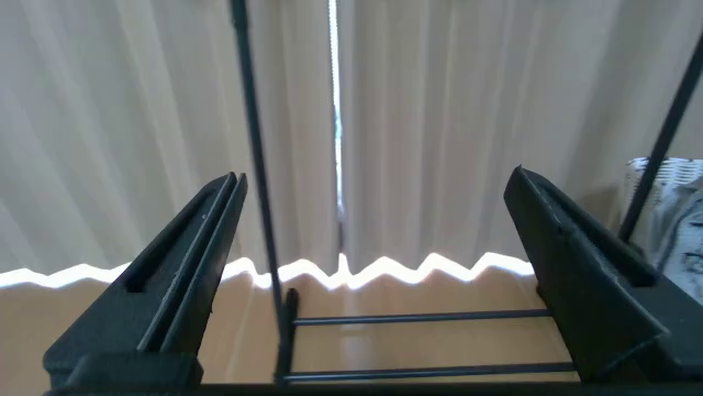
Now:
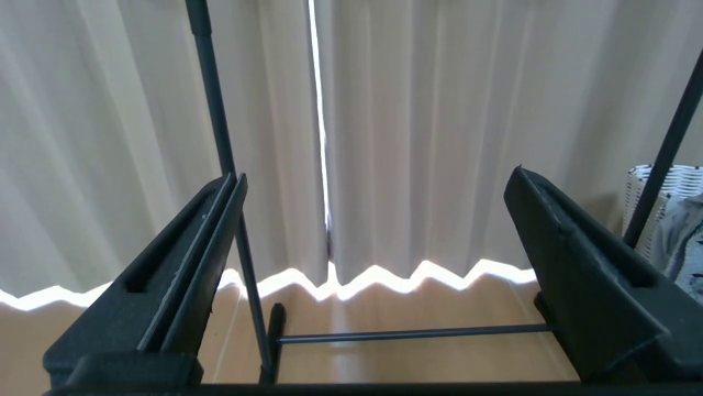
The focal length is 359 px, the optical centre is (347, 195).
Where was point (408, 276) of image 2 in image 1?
[415, 267]
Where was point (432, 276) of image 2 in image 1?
[439, 268]
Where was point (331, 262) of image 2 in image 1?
[342, 253]
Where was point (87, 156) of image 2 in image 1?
[115, 146]
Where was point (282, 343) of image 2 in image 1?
[297, 325]
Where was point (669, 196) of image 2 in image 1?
[664, 184]
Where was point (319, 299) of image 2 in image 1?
[330, 288]
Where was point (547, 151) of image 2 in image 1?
[550, 146]
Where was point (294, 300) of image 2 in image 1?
[307, 287]
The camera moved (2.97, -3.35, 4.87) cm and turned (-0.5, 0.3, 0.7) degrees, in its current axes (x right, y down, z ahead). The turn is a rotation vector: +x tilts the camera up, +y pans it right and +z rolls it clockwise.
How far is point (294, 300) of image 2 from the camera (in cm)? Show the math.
Match in image 1: (307, 287)
Lens distortion: small
With the camera's turn undone = (307, 287) rotated by (0.5, -0.3, -0.7) degrees = (306, 284)
Parallax in y = 284 - 300 = -16 px
Pixels from centre = 284 - 195 = 89 px
Depth = (focal length × move down - pixels from centre × move ahead) / parallax = (359 × (-3.35) - 89 × 4.87) / (-16) = (-1202.65 - 433.43) / (-16) = -1636.08 / (-16) = 102.3 cm
